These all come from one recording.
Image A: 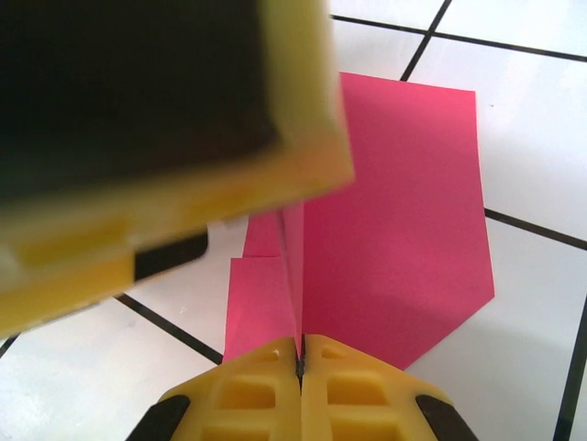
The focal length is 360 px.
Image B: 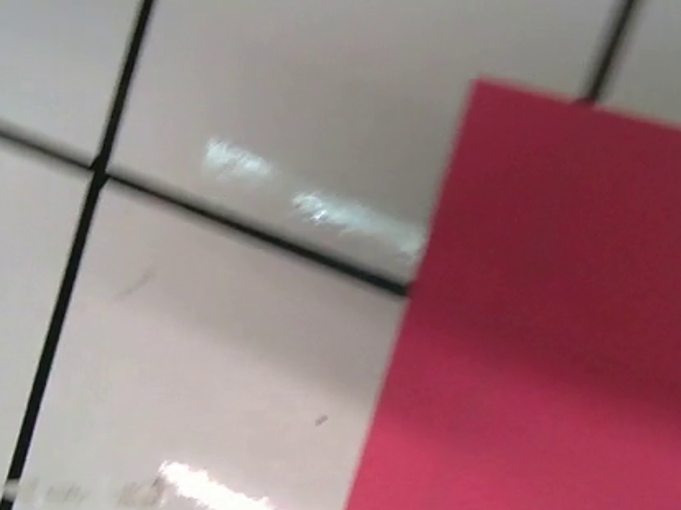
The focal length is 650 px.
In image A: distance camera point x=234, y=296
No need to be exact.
15 cm
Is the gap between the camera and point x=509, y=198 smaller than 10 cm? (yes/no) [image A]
No
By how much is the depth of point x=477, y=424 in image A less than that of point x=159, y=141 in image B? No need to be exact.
4 cm
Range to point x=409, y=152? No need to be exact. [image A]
17 cm
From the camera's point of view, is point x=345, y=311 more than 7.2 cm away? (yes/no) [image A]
Yes
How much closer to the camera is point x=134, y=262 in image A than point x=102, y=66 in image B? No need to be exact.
6 cm
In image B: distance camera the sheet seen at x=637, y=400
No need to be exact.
13 cm
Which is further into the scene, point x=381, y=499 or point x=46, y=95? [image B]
Point x=46, y=95
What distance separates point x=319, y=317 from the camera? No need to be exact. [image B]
14 cm
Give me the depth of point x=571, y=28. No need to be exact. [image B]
13 cm
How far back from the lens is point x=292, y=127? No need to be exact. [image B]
14 cm
